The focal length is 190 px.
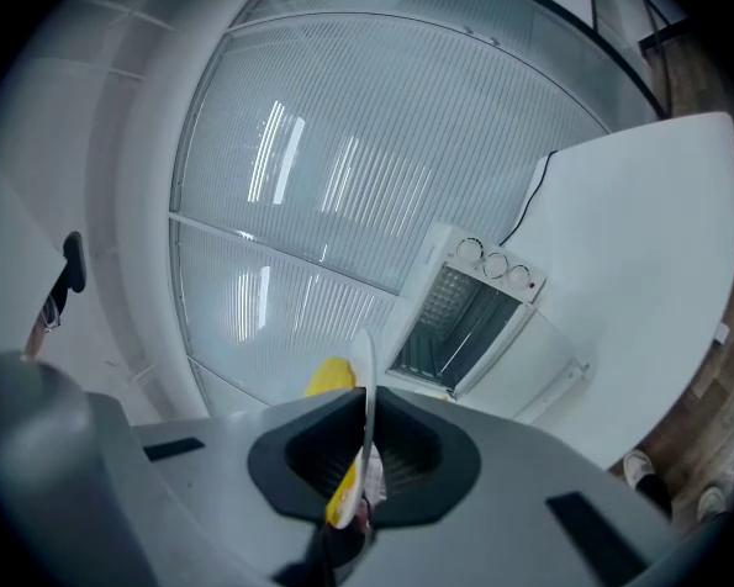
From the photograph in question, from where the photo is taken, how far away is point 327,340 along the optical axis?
0.82 meters

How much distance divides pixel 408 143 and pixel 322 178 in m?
0.31

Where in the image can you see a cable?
[528,202]

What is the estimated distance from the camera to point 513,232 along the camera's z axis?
530mm

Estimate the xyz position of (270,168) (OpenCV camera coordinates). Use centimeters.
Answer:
(-36.4, -47.5, 58.2)

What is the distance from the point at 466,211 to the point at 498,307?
1.106ft

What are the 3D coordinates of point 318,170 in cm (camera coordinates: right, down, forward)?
(-16.7, -42.7, 57.0)

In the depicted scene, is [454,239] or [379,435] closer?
[379,435]

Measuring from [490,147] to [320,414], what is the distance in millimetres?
791

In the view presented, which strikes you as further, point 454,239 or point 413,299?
point 413,299

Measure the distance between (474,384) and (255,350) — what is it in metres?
1.06

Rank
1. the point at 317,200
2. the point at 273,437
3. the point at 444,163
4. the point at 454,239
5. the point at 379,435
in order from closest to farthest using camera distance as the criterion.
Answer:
1. the point at 273,437
2. the point at 379,435
3. the point at 454,239
4. the point at 444,163
5. the point at 317,200

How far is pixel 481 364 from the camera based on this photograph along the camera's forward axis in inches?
17.44

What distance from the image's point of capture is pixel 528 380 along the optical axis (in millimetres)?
300

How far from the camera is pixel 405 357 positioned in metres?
0.54

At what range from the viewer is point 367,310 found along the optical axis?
732 millimetres

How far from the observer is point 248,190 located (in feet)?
2.05

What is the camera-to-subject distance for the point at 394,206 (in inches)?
23.10
